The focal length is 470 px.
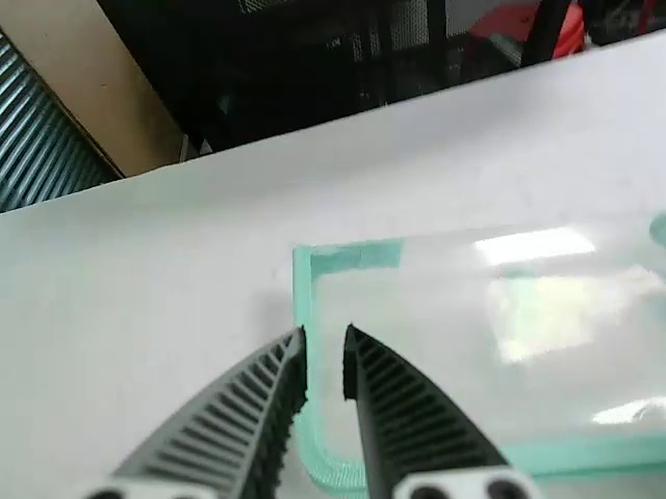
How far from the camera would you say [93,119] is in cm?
94.7

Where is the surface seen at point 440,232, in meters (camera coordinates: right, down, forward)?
(0.072, -0.010, 0.317)

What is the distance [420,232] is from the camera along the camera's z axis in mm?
321

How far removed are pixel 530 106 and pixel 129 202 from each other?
355mm

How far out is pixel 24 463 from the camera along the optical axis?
10.65 inches

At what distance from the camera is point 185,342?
30.2cm

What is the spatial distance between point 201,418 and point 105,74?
109.7 cm

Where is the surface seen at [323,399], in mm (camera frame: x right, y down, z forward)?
(-6, 81, 251)

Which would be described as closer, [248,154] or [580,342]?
[580,342]

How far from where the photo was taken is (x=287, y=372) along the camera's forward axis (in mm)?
113

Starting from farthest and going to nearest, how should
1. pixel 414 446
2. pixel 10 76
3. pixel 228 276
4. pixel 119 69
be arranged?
pixel 119 69, pixel 10 76, pixel 228 276, pixel 414 446

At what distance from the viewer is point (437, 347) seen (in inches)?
10.16

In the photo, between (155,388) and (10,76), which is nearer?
(155,388)

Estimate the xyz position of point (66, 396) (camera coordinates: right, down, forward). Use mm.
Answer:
(-168, 94, 296)

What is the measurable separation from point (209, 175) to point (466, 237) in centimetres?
23.3

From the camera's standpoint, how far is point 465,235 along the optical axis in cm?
31.1

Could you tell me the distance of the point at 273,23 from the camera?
1.892ft

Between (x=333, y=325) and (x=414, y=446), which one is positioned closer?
(x=414, y=446)

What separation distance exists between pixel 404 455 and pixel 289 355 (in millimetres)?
39

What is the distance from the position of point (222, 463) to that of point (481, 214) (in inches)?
10.75

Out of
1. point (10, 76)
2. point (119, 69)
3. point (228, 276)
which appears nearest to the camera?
point (228, 276)

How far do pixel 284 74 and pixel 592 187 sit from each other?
42.9 centimetres

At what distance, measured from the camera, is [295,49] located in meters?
0.600
